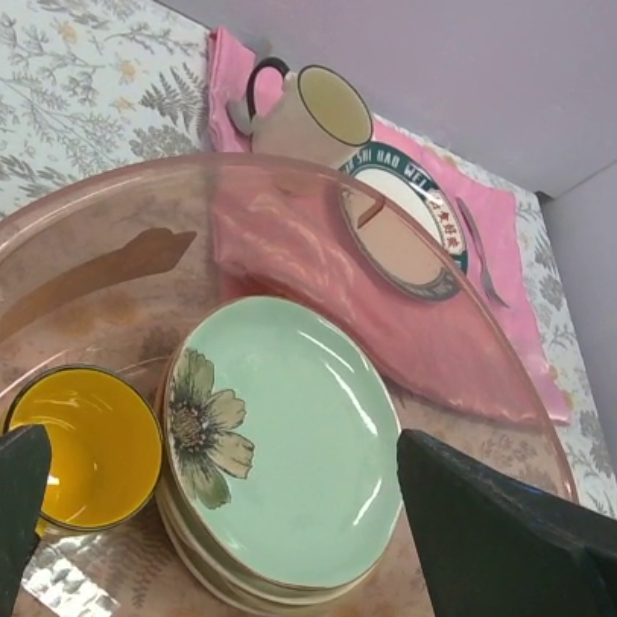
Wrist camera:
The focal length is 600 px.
How far apart are the jaw tips and the large mint-green plate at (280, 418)?
A) 0.06 m
B) 0.12 m
C) 0.26 m
D) 0.03 m
C) 0.26 m
